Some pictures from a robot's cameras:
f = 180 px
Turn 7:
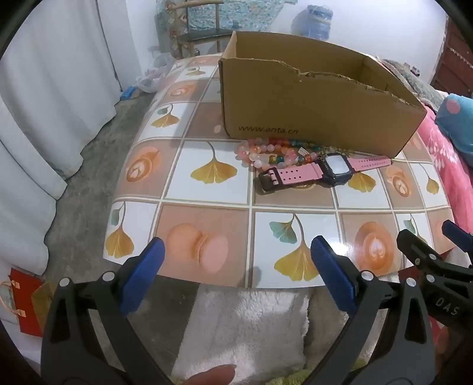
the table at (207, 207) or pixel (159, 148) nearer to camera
From the camera's viewpoint, the closer of the table at (207, 207) and pixel (159, 148) is the table at (207, 207).

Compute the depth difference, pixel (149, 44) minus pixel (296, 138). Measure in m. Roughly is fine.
The depth of pixel (149, 44) minus the depth of pixel (296, 138) comes out to 0.90 m.

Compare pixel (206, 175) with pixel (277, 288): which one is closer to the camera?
Of the two, pixel (206, 175) and pixel (277, 288), the one nearest the camera is pixel (277, 288).

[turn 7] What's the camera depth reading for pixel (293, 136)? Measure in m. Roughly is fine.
From where the picture was taken, pixel (293, 136) is about 0.22 m away.

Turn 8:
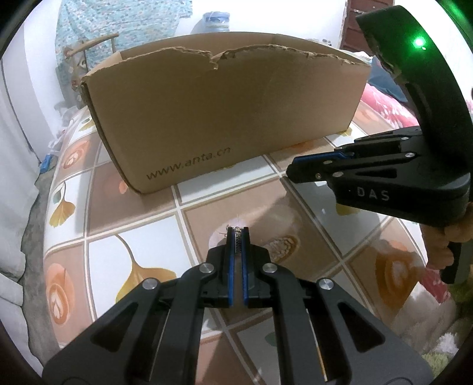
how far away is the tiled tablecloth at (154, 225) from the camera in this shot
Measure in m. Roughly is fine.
Seen from the camera, the tiled tablecloth at (154, 225) lies at a depth of 0.13 m.

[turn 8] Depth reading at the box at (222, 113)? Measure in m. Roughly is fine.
The box at (222, 113) appears at a camera distance of 0.13 m.

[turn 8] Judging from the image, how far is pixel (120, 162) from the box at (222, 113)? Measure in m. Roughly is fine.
The estimated distance from the box at (222, 113) to pixel (120, 162) is 0.08 m.

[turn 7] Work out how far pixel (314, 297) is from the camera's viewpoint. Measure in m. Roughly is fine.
In camera coordinates, pixel (314, 297) has a depth of 0.14 m.

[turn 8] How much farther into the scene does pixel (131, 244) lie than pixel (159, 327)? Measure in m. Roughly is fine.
Measured from the camera, pixel (131, 244) sits behind pixel (159, 327) by 0.07 m.

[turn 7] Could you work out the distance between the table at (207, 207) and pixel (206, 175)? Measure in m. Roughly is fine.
The straight-line distance between the table at (207, 207) and pixel (206, 175) is 0.04 m.

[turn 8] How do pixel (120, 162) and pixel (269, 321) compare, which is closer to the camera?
Looking at pixel (120, 162) and pixel (269, 321), the camera sits closer to pixel (269, 321).

